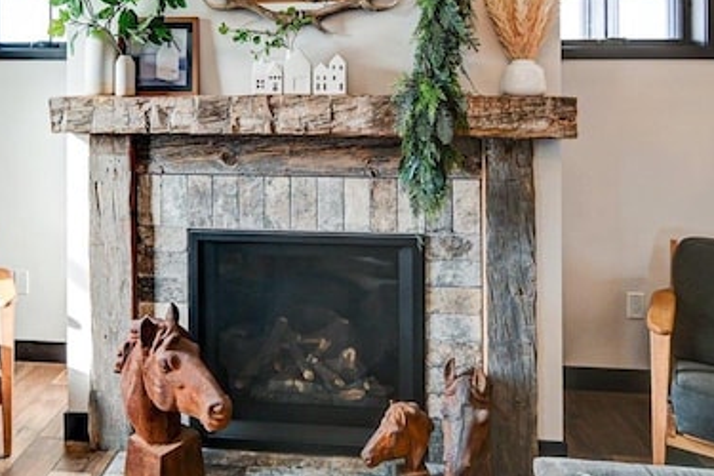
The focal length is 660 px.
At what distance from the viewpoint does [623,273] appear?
10.8 ft

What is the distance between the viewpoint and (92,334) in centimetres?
250

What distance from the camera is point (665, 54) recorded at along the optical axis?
3153mm

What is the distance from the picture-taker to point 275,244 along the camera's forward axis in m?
2.53

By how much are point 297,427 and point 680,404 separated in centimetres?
135

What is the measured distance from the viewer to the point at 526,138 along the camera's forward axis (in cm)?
234

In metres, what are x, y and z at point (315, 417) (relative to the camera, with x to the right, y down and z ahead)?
(-0.17, 0.70, 2.63)

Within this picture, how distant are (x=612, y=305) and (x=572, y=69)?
114 cm

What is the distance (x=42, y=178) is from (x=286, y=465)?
6.31 ft

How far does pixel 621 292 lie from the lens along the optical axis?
10.9 feet

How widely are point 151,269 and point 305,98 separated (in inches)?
36.4

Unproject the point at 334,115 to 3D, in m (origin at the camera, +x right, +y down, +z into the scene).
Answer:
(-0.08, -0.43, 2.27)

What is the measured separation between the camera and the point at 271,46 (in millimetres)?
2415

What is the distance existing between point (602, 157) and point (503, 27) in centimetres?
111

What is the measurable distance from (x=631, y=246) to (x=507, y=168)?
1.17 metres

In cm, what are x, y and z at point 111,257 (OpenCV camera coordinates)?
(-95, 8, 246)

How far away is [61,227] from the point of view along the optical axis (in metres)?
3.28

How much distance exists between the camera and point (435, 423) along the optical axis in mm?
2565
